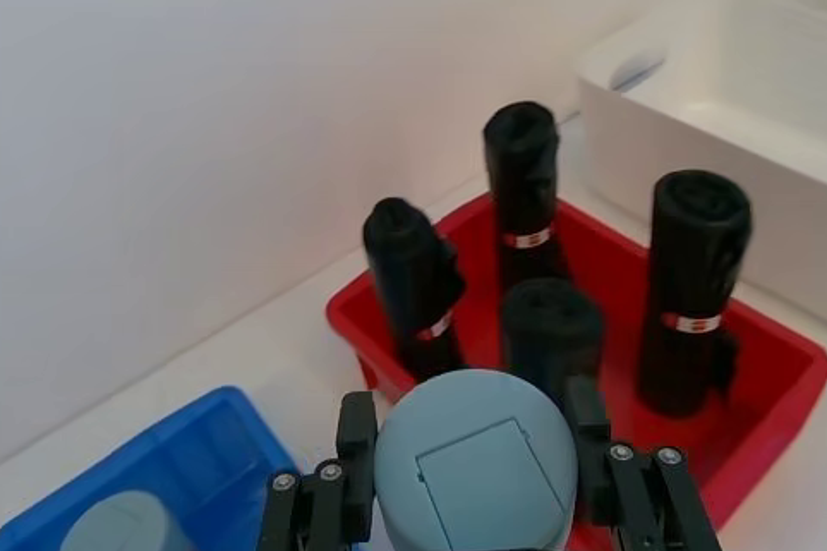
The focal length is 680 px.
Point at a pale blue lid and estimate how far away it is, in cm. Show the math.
Position in the image: (470, 459)
Edge pixels: (374, 472), (575, 453)
Size in pixels = √((575 − 374)² + (472 − 453)²) = 202 px
Physical size ≈ 5.0 cm
Depth = focal length × physical size ÷ size in pixels = 680 × 5.0 ÷ 202 = 16.8 cm
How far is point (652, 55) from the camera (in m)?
0.59
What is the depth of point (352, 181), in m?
0.53
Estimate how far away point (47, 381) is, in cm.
43.8
